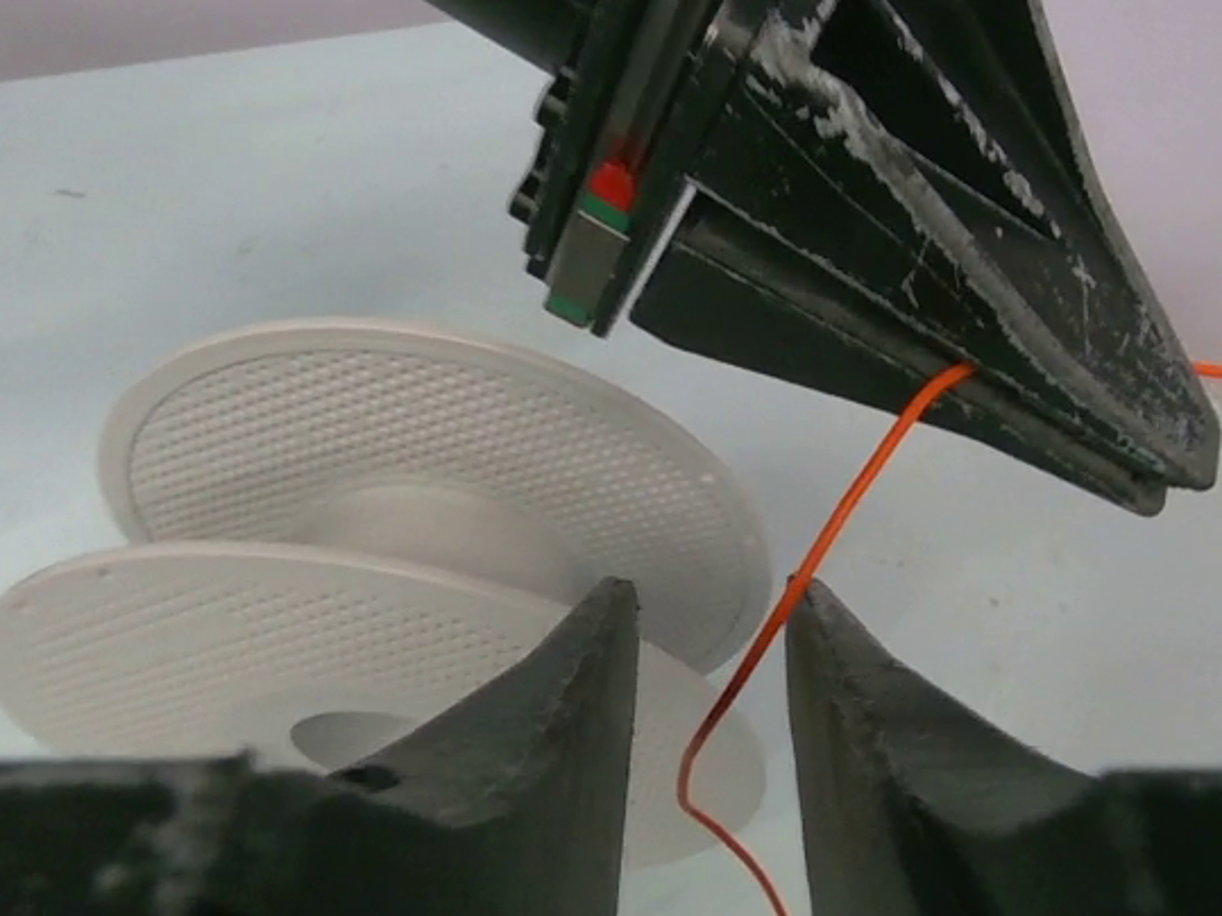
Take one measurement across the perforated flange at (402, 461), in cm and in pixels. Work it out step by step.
Physical size: about 17.1 cm
Edge pixels: (122, 397), (763, 545)
Apparent size = sqrt((763 - 122)^2 + (545 - 397)^2) = 658 px
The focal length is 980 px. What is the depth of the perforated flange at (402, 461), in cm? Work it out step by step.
Distance from the camera = focal length * physical size / apparent size = 980 * 17.1 / 658 = 25.5 cm
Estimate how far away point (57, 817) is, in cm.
3.4
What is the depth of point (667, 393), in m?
0.500
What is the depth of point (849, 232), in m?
0.117
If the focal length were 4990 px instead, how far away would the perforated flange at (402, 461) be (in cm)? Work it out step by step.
Distance from the camera = focal length * physical size / apparent size = 4990 * 17.1 / 658 = 129.7 cm
